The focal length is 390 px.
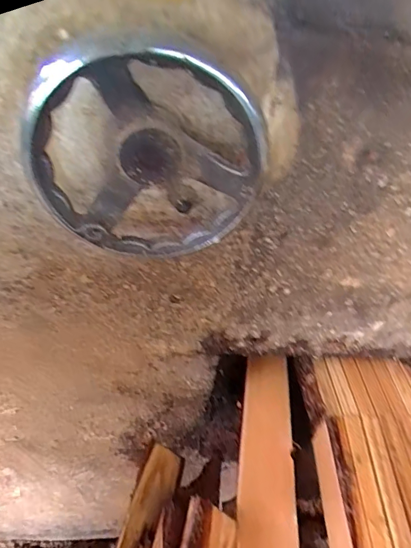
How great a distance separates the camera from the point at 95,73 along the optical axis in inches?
9.43

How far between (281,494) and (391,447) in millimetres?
144

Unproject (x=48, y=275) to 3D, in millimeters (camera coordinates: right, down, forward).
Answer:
(-162, 1, 408)

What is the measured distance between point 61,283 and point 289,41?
0.307 m

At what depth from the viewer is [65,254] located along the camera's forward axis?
39.0 centimetres

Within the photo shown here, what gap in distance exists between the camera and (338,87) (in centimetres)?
29.4

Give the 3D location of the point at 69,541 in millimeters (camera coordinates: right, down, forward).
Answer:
(-375, 736, 1082)

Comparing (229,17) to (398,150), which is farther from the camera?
(398,150)

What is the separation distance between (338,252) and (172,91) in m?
0.228

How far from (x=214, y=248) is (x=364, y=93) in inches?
7.24

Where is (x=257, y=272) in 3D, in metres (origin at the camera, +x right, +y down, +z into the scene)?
(0.056, -0.002, 0.421)

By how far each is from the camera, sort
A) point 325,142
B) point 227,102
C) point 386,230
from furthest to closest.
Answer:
point 386,230 → point 325,142 → point 227,102

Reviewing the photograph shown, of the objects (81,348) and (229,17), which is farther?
(81,348)

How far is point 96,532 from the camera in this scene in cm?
103.3

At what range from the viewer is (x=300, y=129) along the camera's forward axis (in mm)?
312

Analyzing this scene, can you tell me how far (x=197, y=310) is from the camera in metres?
0.461

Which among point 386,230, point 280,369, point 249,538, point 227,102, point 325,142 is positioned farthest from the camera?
point 280,369

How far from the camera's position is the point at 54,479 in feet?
2.540

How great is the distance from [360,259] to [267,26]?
246 millimetres

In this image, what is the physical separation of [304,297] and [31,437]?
0.500 metres

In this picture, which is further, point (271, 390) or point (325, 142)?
point (271, 390)

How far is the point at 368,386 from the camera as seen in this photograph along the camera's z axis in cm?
52.5

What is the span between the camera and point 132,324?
18.48 inches
